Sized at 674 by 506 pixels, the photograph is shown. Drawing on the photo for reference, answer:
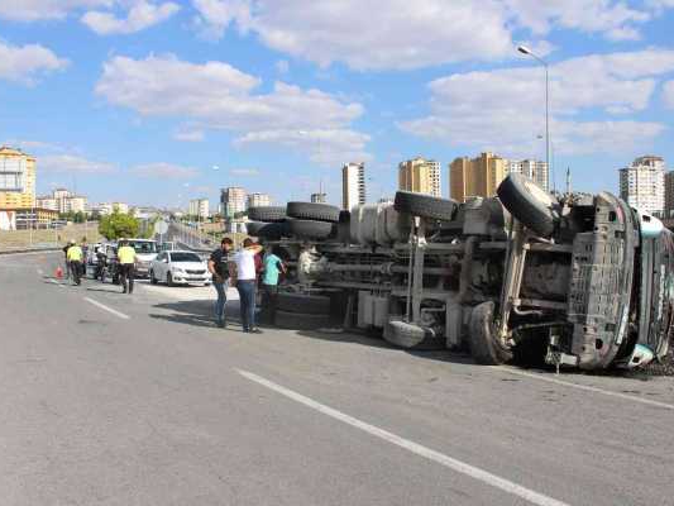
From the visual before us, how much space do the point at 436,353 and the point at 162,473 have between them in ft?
20.1

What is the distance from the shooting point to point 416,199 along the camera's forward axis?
1074 cm

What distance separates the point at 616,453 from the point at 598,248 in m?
3.74

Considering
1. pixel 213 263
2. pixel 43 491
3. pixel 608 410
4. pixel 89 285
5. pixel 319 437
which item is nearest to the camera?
pixel 43 491

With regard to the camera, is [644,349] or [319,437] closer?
[319,437]

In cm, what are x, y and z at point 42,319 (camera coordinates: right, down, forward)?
(-562, 127, 1376)

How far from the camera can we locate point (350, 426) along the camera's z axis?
235 inches

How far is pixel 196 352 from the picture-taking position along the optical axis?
9931 millimetres

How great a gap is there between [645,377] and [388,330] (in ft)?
12.1

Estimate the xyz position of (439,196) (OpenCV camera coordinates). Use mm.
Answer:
(1534, -843, 10811)

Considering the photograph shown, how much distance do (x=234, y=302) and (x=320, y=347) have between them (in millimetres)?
8516

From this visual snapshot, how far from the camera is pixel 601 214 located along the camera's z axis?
28.4 ft

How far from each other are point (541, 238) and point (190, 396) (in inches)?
195

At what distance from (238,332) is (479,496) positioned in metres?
8.58

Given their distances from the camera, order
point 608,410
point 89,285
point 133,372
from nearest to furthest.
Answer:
point 608,410 → point 133,372 → point 89,285

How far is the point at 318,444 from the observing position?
5.44 metres

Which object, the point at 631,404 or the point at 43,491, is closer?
the point at 43,491

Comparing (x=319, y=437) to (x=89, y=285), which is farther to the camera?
(x=89, y=285)

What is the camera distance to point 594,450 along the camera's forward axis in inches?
212

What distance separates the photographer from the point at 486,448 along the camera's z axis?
5.39 metres

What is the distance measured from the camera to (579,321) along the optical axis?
28.1 feet

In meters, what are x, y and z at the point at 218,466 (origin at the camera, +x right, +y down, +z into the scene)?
(-0.81, 1.46, 4.93)

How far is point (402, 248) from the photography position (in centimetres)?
1134
